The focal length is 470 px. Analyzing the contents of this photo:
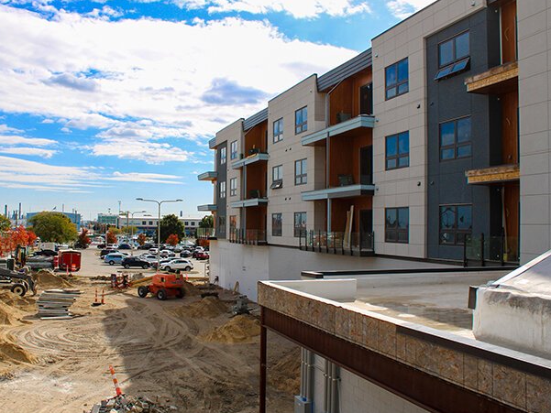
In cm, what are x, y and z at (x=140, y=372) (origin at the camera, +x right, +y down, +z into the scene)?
(-547, 674, 1893)

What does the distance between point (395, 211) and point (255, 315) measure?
472 inches

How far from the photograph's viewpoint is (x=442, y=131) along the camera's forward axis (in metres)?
19.1

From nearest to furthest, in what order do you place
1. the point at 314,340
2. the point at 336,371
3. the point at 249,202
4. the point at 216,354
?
1. the point at 314,340
2. the point at 336,371
3. the point at 216,354
4. the point at 249,202

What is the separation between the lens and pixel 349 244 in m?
23.1

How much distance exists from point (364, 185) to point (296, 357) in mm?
8552

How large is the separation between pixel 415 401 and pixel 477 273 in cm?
967

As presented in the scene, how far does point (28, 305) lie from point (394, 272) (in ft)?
91.6

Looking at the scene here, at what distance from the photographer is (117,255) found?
69.1 m

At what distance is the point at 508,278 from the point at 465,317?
266cm

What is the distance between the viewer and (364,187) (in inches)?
888

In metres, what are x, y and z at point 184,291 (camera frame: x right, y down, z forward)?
(-7.23, 6.79, 37.35)

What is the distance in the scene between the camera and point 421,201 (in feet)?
65.1

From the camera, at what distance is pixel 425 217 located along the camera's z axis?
1964cm

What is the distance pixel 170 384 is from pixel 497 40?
56.7ft

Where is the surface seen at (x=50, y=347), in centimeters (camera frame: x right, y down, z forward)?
(-1083, 681, 2232)

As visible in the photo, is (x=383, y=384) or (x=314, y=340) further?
(x=314, y=340)

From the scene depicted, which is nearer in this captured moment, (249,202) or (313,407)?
(313,407)

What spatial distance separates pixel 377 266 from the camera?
21910 millimetres

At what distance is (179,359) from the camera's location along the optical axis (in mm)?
20902

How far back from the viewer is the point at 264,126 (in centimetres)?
3868

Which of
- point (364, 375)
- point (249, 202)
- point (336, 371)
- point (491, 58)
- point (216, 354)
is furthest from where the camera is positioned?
point (249, 202)
